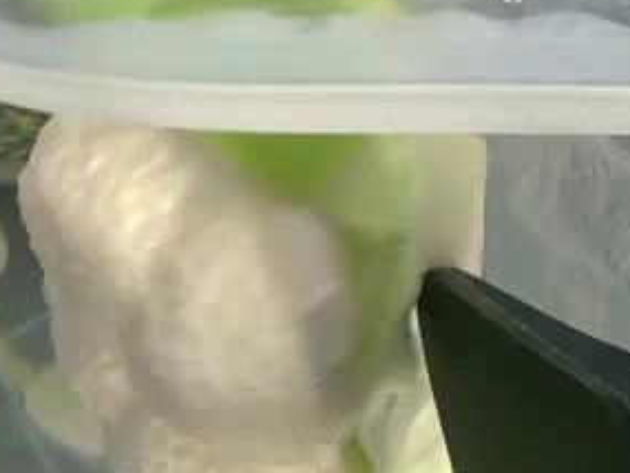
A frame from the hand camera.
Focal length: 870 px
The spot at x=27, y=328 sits 11.9 in from the camera.
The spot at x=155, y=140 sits 5.1 in from the camera.
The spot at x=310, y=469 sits 5.9 in from the camera.
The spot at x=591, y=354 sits 4.2 in from the camera.
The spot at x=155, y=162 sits 5.1 in from the camera.
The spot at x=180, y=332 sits 5.1 in from the camera.
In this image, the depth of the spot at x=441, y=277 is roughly 5.7 in.
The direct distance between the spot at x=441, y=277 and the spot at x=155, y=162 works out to 2.0 in.
